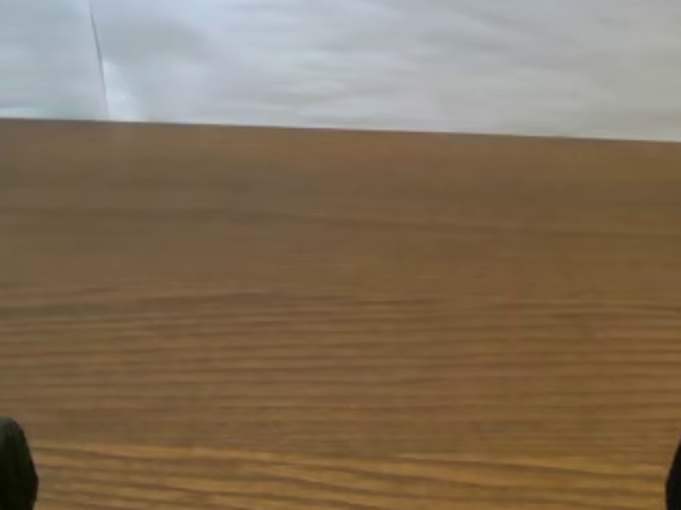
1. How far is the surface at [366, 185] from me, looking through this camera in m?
0.540 metres, roughly.
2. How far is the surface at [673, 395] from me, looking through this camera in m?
0.349 metres, roughly.
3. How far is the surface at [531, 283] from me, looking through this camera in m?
0.431 metres, roughly.
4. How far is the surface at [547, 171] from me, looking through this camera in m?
0.571 metres, roughly.
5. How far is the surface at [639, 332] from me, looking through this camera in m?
0.393 metres, roughly.
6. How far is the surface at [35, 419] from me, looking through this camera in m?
0.325 metres, roughly.
